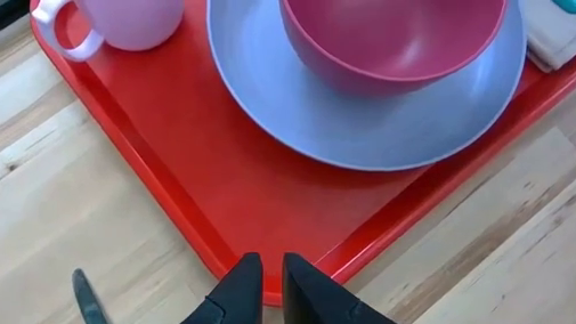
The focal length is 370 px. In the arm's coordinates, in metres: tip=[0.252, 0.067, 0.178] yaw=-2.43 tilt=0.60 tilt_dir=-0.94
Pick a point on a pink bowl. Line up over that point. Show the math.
Pink bowl: pixel (380, 46)
Spot straight below the gripper: (244, 290)
Offset right in the image ≈ 0.109 m
Offset up in the image ≈ 0.191 m
Image right, in the arm's axes = (cos(yaw), sin(yaw)) = (cos(-2.43), sin(-2.43)) = (-0.757, -0.653)
Image up, in the arm's axes = (-sin(yaw), cos(yaw)) = (0.653, -0.757)
Move = offset right · image right + offset up · image up = 0.109 · (-0.757, -0.653) + 0.191 · (0.653, -0.757) = (0.042, -0.216) m
Target = tip + move = (0.252, 0.067) + (0.042, -0.216) = (0.294, -0.149) m
Length of the move = √(0.042² + (-0.216)²) = 0.220 m
Lined up to begin with (within 0.02 m)? 0.220 ≥ 0.02, so no
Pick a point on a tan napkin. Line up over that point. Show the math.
Tan napkin: pixel (562, 32)
Spot straight below the gripper: (244, 290)
Offset right in the image ≈ 0.267 m
Offset up in the image ≈ 0.209 m
Image right, in the arm's axes = (cos(yaw), sin(yaw)) = (cos(-2.43), sin(-2.43)) = (-0.757, -0.653)
Image up, in the arm's axes = (-sin(yaw), cos(yaw)) = (0.653, -0.757)
Move = offset right · image right + offset up · image up = 0.267 · (-0.757, -0.653) + 0.209 · (0.653, -0.757) = (-0.066, -0.333) m
Target = tip + move = (0.252, 0.067) + (-0.066, -0.333) = (0.186, -0.266) m
Length of the move = √((-0.066)² + (-0.333)²) = 0.339 m
Lined up to begin with (within 0.02 m)? 0.339 ≥ 0.02, so no
